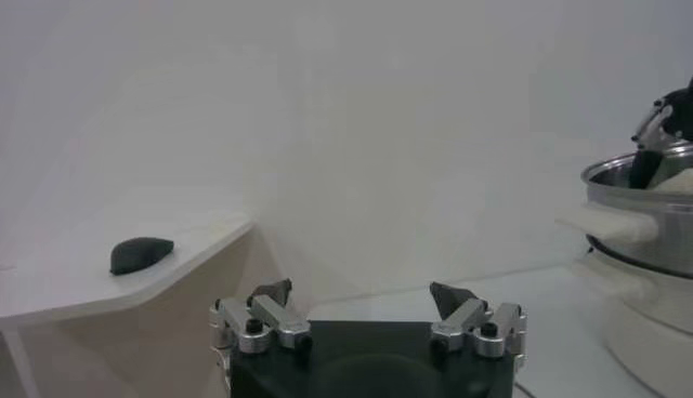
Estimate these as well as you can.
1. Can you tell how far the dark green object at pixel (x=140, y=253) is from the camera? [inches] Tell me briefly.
About 21.1 inches from the camera.
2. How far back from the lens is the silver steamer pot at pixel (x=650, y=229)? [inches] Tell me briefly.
12.2 inches from the camera.
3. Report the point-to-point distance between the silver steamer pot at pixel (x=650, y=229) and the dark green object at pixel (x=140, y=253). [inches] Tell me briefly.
Somewhere around 24.6 inches.
